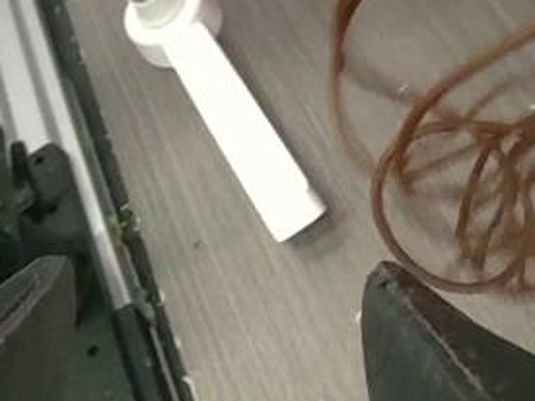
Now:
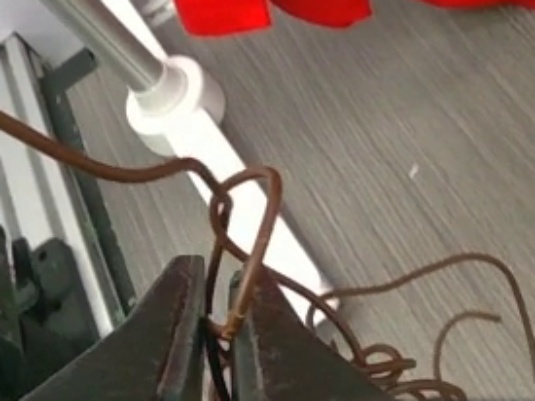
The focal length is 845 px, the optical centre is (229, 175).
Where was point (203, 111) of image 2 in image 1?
[200, 24]
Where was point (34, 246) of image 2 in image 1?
[31, 149]
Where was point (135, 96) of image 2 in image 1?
[134, 6]
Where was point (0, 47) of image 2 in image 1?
out of view
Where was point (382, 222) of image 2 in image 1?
[370, 136]
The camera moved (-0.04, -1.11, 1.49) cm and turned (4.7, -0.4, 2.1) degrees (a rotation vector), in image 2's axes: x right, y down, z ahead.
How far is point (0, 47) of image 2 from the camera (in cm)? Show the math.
Match in image 1: out of view, so can't triangulate
Depth: about 66.7 cm
